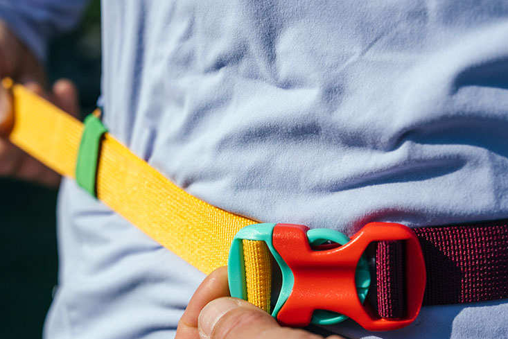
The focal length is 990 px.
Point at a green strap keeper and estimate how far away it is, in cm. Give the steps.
Position in the image: (89, 153)
Edges: (85, 190), (94, 114)
Size in pixels = √((94 − 85)² + (190 − 114)²) = 77 px
Real size ≈ 2.9 cm
Distance = focal length × real size / size in pixels = 990 × 2.9 / 77 = 37.3 cm
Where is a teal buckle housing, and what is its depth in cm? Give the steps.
Position in the image: (285, 269)
Edges: (229, 254), (369, 285)
Size in pixels = √((369 − 229)² + (285 − 254)²) = 143 px
Real size ≈ 4.4 cm
Distance = focal length × real size / size in pixels = 990 × 4.4 / 143 = 30.5 cm
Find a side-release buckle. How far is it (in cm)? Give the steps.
Position in the image: (329, 274)
Edges: (229, 262), (424, 283)
Size in pixels = √((424 − 229)² + (283 − 262)²) = 196 px
Real size ≈ 5.9 cm
Distance = focal length × real size / size in pixels = 990 × 5.9 / 196 = 29.8 cm
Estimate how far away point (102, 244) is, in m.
0.369
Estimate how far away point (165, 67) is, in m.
0.323
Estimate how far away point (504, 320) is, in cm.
28.9
